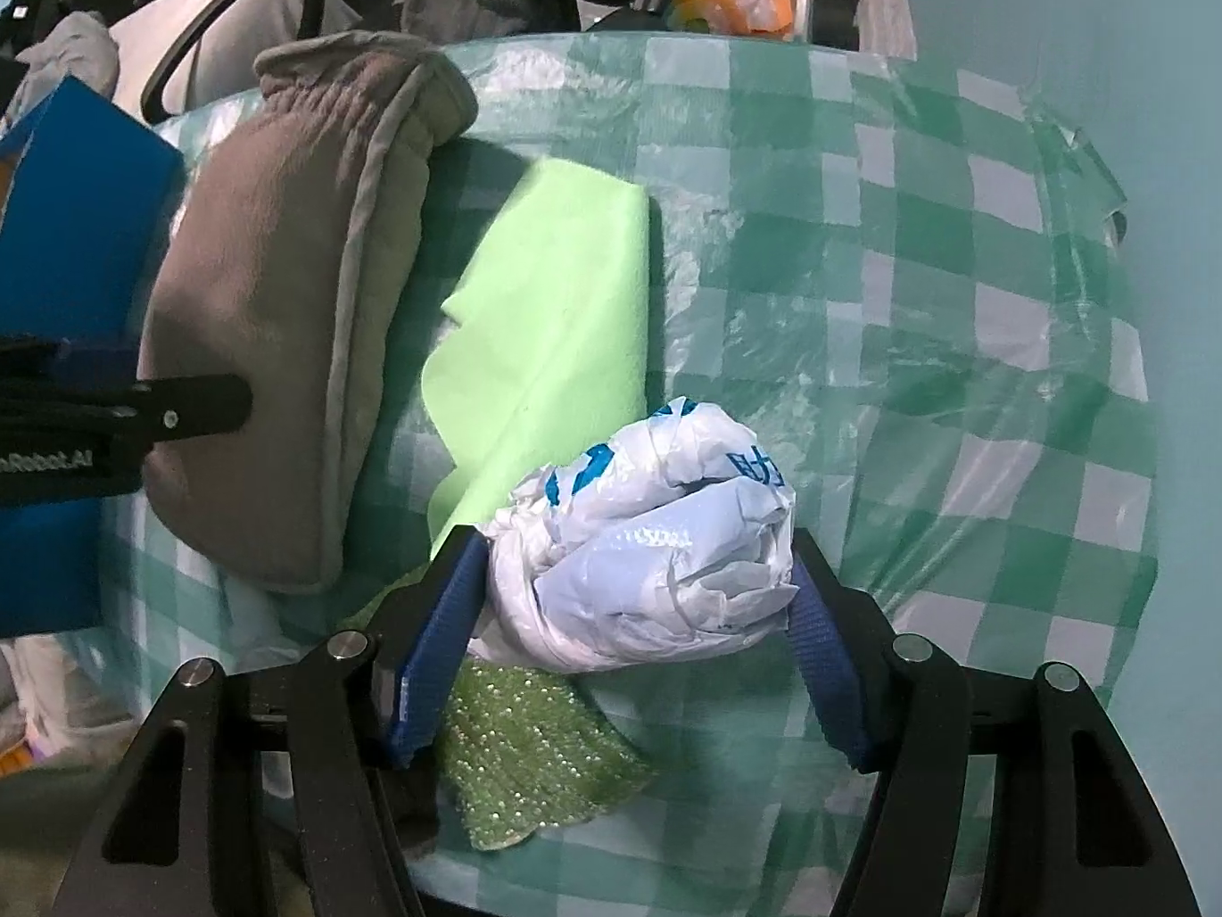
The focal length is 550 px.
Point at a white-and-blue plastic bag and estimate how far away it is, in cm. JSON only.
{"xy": [648, 549], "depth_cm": 9.6}
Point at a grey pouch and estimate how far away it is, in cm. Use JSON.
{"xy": [286, 267], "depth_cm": 14.7}
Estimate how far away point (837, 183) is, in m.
0.181
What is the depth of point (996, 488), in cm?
15.6
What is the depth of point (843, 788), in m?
0.146
